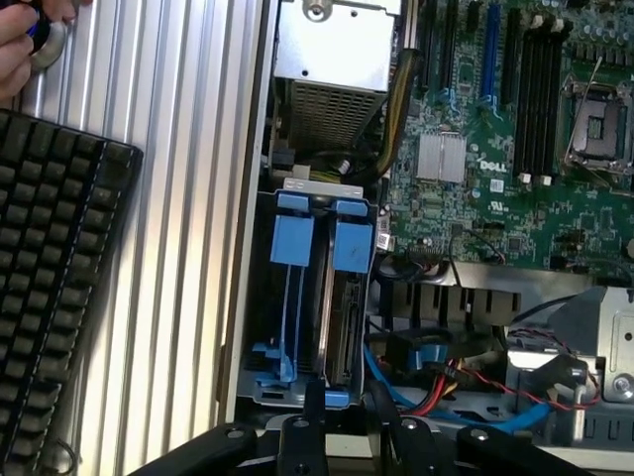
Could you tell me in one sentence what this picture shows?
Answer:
An opened desktop computer with its circuit board and internal parts exposed lies on a ridged metallic surface beside a keyboard, with a black gripper at the bottom and part of a person's hand at the top left.
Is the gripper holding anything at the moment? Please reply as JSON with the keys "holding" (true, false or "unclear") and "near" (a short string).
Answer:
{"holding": "unclear", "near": "the lower end of the bay with blue plastic parts"}
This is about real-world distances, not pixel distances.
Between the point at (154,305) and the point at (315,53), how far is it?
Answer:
~26.7 cm
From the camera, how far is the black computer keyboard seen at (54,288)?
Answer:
That's 31.6 cm.
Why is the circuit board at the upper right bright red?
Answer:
It's green, not red.
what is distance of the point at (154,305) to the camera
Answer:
Maybe 35.9 cm.
